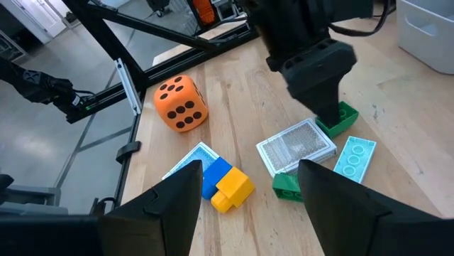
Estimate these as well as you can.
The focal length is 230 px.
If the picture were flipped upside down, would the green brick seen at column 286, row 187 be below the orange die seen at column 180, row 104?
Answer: no
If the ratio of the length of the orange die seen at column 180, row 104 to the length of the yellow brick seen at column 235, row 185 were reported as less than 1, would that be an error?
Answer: yes
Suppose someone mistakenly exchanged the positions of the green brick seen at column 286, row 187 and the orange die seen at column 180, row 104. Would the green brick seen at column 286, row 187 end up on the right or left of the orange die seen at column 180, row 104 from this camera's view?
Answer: left
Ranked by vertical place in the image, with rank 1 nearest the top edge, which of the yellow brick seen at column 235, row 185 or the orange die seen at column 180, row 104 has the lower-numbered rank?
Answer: the orange die
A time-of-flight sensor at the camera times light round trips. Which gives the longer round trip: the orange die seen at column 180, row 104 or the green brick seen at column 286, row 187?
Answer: the orange die
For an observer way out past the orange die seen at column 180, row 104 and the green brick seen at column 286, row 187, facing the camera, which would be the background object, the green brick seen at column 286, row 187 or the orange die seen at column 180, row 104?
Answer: the green brick
